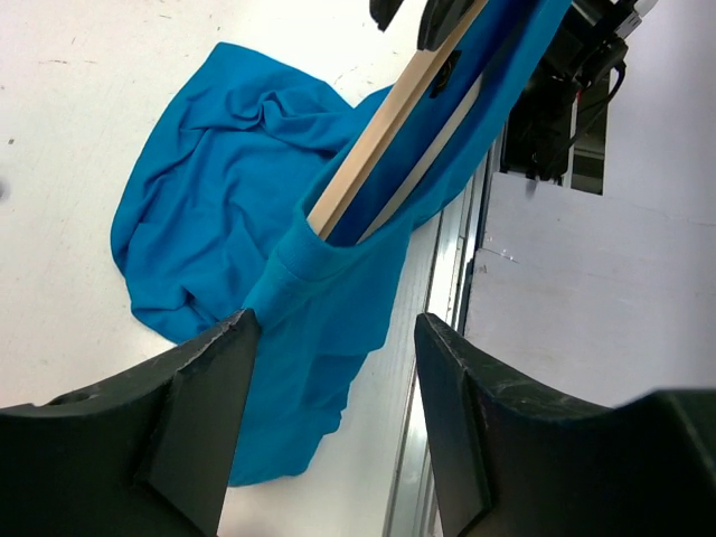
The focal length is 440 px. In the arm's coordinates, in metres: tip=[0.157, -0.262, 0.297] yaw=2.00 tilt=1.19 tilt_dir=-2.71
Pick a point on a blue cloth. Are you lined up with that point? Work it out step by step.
Blue cloth: at (224, 191)
Where the gripper would land if it went straight down: (341, 379)
Gap right in the image ≈ -0.125 m
Gap up in the image ≈ 0.187 m
Image right, in the arm's axes = (cos(yaw), sin(yaw)) = (cos(2.00), sin(2.00)) = (-0.416, 0.909)
Image up, in the arm's axes = (-sin(yaw), cos(yaw)) = (-0.909, -0.416)
Move = gap right × image right + gap up × image up = -0.125 × (-0.416, 0.909) + 0.187 × (-0.909, -0.416) = (-0.118, -0.191) m
Target = tip + move = (0.157, -0.262) + (-0.118, -0.191) = (0.039, -0.453) m
Distance to move = √((-0.118)² + (-0.191)²) = 0.225 m
Lined up (within 0.02 m)? 0.225 ≥ 0.02, so no
